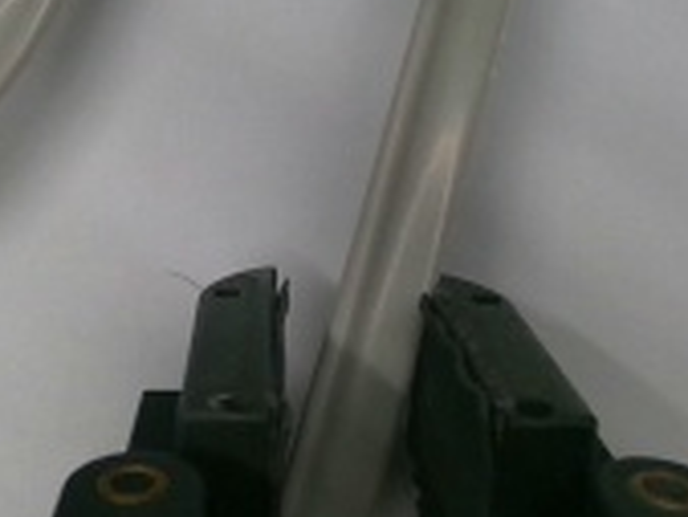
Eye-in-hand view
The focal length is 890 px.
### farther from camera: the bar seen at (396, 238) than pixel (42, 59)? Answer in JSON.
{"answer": false}

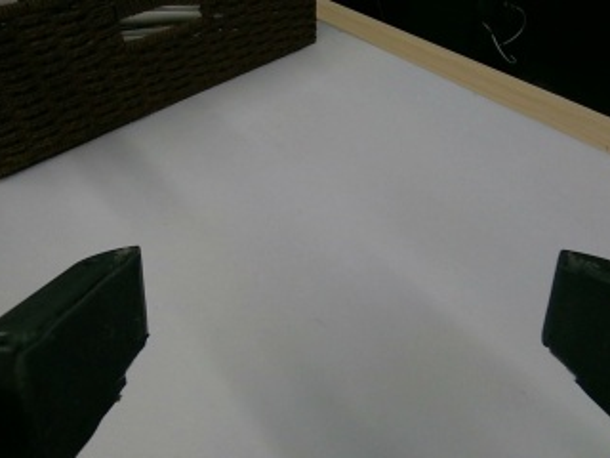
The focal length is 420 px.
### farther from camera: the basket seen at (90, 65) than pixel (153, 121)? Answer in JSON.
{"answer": false}

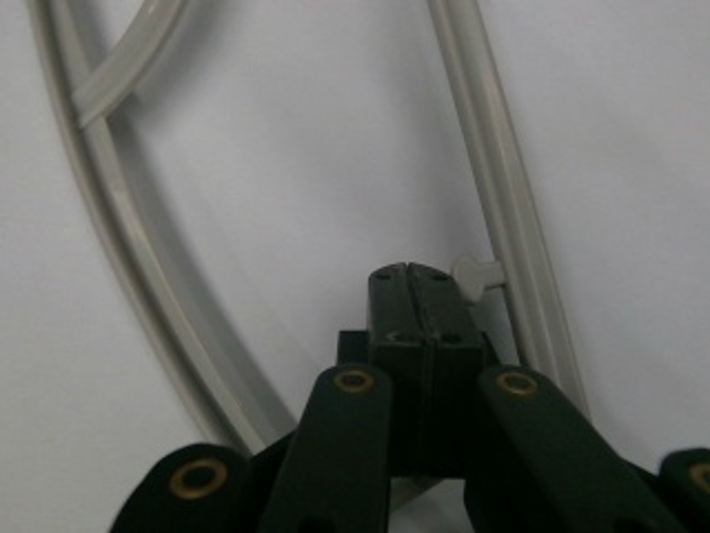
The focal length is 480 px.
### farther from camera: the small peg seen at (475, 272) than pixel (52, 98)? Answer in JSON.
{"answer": false}

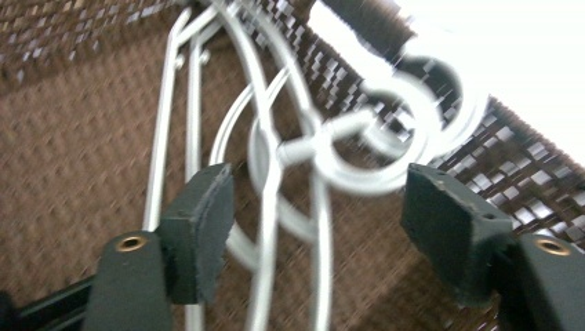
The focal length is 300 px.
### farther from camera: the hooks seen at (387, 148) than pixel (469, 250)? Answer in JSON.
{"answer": true}

